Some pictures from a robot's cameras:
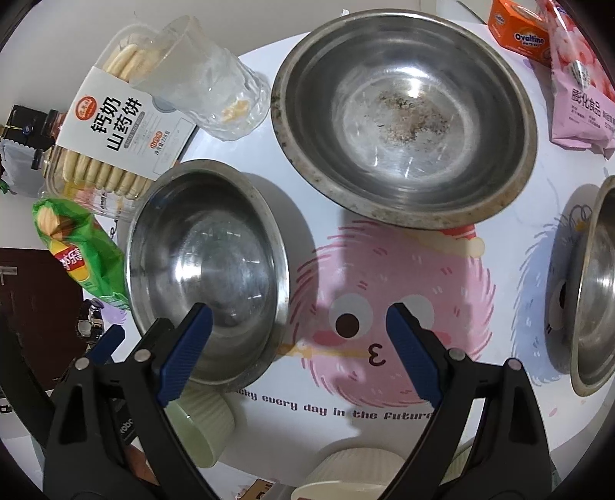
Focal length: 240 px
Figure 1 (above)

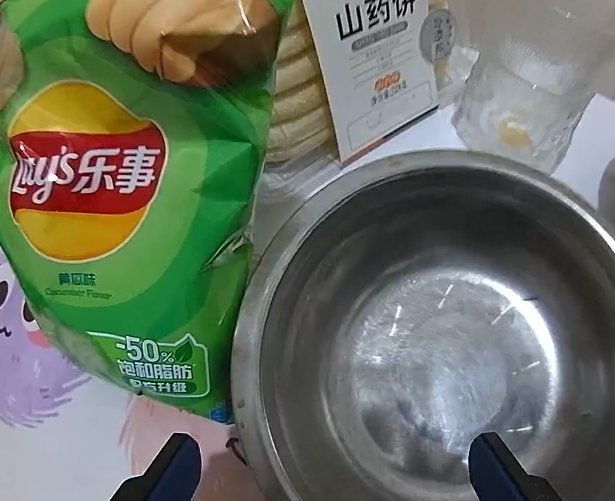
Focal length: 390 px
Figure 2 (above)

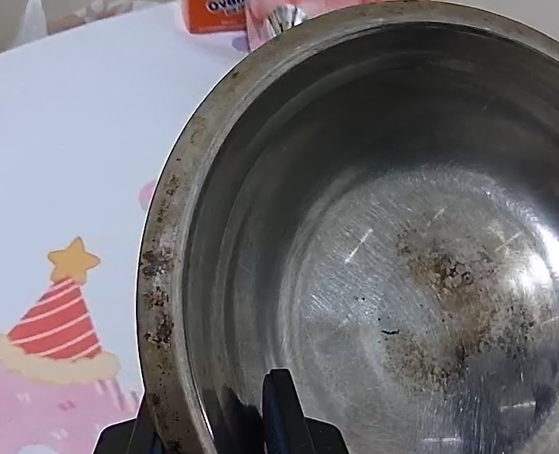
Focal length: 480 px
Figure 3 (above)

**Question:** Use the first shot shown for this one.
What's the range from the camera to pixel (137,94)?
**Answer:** 162 millimeters, roughly.

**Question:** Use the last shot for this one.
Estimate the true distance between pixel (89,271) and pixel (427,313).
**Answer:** Looks like 181 millimeters.

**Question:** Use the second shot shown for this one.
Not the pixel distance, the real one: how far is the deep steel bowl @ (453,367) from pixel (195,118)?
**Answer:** Estimated: 153 millimeters.

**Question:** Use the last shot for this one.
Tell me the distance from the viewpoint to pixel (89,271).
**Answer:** About 248 millimeters.

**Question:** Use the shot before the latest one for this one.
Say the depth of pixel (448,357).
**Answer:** Around 173 millimeters.

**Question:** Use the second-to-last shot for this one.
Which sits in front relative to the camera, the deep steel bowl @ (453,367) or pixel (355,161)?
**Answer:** The deep steel bowl @ (453,367), I think.

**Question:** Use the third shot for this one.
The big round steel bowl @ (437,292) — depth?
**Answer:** The camera is 155 millimeters from the big round steel bowl @ (437,292).

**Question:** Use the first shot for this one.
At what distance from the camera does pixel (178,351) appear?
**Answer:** 72 millimeters or so.

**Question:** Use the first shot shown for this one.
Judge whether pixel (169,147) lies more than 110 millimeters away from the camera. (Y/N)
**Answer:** Y.

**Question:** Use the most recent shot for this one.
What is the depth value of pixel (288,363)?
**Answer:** The camera is 138 millimeters from pixel (288,363).

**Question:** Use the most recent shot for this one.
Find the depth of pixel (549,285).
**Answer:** Roughly 159 millimeters.

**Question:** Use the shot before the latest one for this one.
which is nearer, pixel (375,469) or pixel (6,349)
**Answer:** Pixel (375,469).

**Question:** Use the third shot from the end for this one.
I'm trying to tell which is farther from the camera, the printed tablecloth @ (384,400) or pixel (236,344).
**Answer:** Pixel (236,344) is the farther one.

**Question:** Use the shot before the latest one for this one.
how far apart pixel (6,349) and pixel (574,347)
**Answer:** Estimated: 340 millimeters.

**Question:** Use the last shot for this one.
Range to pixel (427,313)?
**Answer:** Roughly 152 millimeters from the viewpoint.

